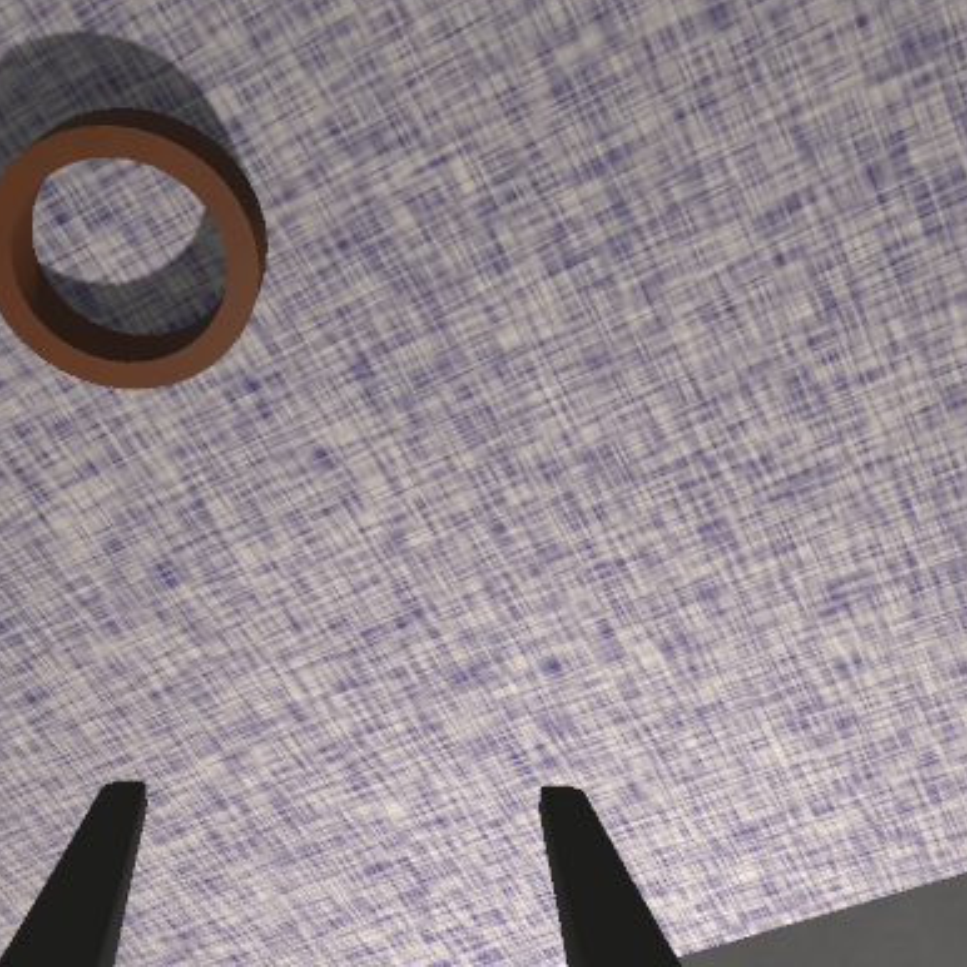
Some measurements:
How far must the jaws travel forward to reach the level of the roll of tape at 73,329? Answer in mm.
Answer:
Roughly 322 mm.
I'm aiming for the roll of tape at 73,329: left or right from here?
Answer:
Left, judging by the image.
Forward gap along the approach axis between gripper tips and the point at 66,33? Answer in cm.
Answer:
32.6 cm.
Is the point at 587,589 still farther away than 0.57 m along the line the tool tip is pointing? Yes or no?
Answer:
No.
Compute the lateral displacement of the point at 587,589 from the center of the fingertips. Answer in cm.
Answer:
Best guess: 9.7 cm right.
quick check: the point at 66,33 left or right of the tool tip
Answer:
Going by the photo, left.
